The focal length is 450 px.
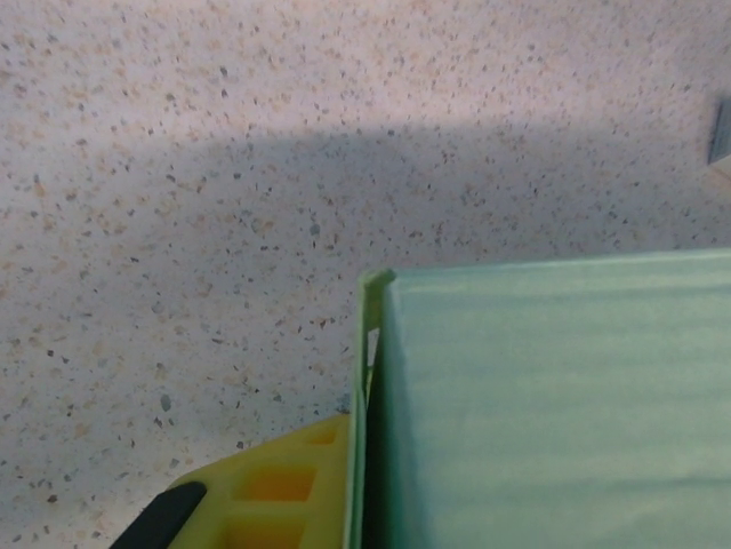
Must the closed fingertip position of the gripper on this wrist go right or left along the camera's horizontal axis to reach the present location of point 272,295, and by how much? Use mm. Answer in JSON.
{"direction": "left", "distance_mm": 37}

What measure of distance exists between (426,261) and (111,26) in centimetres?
17.0

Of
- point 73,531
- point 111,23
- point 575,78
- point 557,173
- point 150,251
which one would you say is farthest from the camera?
point 575,78

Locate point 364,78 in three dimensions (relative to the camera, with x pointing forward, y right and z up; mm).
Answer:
(215, 0, 95)

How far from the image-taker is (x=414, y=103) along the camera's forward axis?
218 millimetres

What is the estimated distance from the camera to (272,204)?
18.4cm

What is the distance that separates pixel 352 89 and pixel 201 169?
3.21 inches

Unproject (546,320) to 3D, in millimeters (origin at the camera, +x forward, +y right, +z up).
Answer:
(72, 29, -8)

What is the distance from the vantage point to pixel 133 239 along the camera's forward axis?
167 millimetres

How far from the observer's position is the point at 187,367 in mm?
158

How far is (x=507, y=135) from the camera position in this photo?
22.6 cm

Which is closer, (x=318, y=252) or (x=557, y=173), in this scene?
(x=318, y=252)

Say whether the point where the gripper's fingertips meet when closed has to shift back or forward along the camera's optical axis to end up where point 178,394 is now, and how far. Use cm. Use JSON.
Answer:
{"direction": "forward", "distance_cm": 6.2}

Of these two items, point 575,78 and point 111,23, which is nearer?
point 111,23

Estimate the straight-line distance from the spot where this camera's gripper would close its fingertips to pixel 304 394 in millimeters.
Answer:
76

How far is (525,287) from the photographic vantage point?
0.075 m

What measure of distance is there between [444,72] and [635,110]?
12.0cm

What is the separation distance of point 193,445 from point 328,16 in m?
0.204

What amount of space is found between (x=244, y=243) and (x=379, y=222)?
5.8 cm

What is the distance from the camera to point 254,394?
0.527ft

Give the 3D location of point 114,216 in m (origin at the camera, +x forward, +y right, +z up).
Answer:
(0.167, -0.095, 0.022)

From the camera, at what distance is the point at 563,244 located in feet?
0.702

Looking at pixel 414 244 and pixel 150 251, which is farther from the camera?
pixel 414 244

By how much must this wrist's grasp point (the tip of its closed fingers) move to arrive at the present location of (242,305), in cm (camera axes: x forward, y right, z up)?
(7.6, -4.8, 2.2)

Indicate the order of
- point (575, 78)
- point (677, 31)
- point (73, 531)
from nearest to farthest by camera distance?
point (73, 531) → point (575, 78) → point (677, 31)

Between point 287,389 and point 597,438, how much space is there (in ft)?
0.397

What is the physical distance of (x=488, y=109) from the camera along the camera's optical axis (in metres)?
0.228
